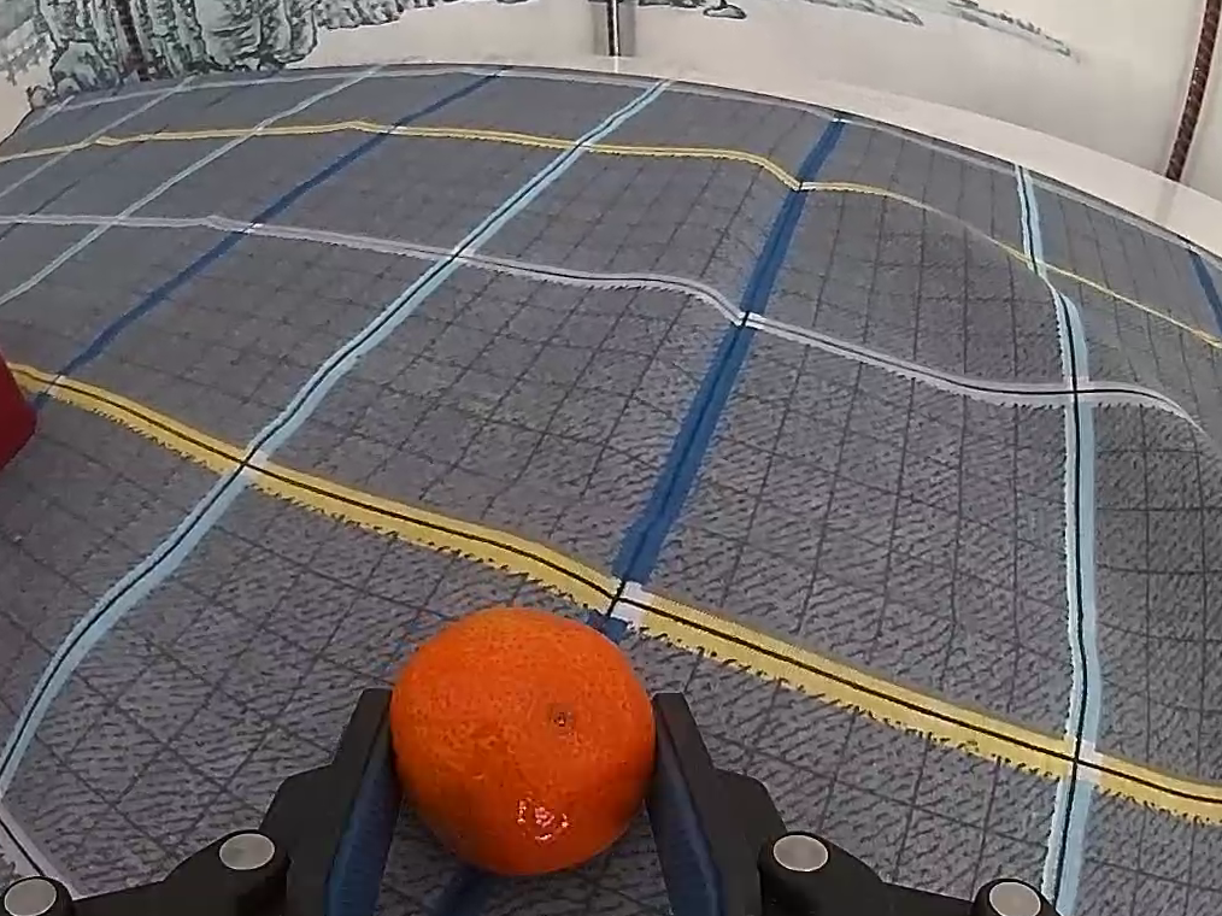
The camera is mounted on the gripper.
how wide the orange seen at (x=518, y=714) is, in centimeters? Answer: 3.7cm
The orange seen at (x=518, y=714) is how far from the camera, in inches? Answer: 3.9in
